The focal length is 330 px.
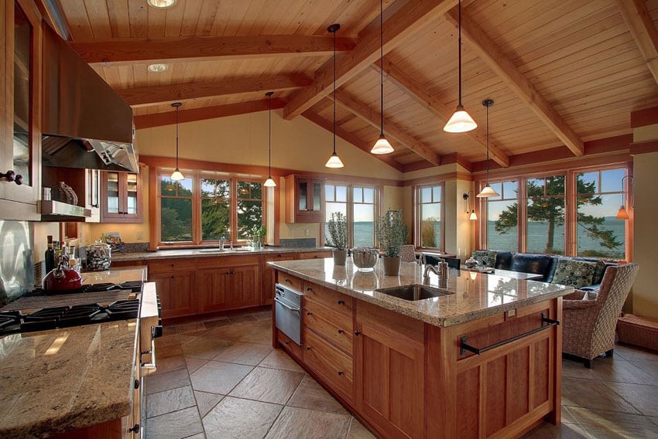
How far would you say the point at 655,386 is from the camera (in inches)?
108

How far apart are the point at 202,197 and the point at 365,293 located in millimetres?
4150

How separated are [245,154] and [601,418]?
5.35 meters

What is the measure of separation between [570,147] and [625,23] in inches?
81.2

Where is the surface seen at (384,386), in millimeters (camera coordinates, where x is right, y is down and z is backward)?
(333, 1005, -1962)

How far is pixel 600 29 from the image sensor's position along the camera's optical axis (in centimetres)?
323

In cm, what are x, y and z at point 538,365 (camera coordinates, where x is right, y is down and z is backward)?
(135, 94, -210)

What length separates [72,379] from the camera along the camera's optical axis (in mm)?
929

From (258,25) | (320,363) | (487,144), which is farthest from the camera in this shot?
(487,144)

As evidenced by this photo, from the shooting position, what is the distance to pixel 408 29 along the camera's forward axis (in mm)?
3180

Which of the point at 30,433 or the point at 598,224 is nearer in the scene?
the point at 30,433

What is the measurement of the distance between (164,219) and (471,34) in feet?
15.6

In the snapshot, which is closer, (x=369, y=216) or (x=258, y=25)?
(x=258, y=25)

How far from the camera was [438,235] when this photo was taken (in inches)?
267

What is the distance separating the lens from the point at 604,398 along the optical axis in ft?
8.41

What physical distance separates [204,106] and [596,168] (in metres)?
6.06

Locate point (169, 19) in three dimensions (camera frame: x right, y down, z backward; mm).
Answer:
(-1309, -1646, -2680)

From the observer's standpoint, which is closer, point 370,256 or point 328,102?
point 370,256

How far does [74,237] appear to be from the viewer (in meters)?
3.50

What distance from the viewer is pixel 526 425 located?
2014 mm

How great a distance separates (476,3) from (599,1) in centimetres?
105

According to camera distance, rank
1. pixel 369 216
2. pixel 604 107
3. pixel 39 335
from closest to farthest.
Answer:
pixel 39 335
pixel 604 107
pixel 369 216

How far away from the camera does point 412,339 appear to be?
175 cm
